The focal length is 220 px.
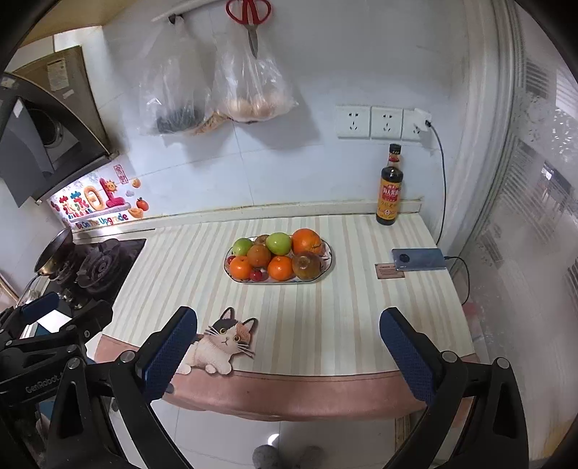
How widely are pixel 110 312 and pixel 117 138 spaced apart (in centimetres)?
69.3

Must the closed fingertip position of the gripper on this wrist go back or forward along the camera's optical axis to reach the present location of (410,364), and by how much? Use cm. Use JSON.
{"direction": "back", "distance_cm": 5.4}

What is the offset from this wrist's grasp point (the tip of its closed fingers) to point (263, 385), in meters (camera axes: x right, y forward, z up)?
(-0.049, 0.244, -0.236)

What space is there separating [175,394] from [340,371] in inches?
14.11

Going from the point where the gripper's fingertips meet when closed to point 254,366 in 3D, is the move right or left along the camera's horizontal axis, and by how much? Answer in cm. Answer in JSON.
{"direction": "left", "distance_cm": 7.0}

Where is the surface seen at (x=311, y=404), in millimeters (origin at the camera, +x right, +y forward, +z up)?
(44, 336, -295)

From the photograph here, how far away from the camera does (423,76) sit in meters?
0.36

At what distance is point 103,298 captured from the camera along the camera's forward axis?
1.830 feet

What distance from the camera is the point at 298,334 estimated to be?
44.5 cm

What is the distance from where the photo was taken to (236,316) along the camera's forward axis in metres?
0.49

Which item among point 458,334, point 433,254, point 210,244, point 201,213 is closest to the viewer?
point 458,334

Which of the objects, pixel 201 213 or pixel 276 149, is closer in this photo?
pixel 276 149

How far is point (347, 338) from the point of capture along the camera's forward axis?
0.42m

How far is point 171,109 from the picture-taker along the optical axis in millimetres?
376

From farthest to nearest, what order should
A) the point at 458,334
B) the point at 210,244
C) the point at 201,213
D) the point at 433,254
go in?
1. the point at 201,213
2. the point at 210,244
3. the point at 433,254
4. the point at 458,334

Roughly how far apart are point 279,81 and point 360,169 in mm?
343

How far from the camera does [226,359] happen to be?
1.371 feet

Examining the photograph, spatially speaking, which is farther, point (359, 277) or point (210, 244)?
point (210, 244)

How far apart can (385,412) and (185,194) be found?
81.5 centimetres

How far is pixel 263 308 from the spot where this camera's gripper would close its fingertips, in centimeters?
38.9

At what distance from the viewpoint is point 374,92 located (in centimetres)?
42.2

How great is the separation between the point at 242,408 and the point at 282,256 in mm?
353

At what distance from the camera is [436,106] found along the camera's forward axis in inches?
16.08

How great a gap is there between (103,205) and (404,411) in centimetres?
122.5

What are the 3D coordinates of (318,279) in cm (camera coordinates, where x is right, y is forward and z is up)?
(7.4, 54.0, -8.3)

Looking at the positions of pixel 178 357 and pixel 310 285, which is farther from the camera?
pixel 310 285

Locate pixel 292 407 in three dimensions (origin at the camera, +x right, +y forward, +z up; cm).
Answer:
(0.8, 33.6, -30.1)
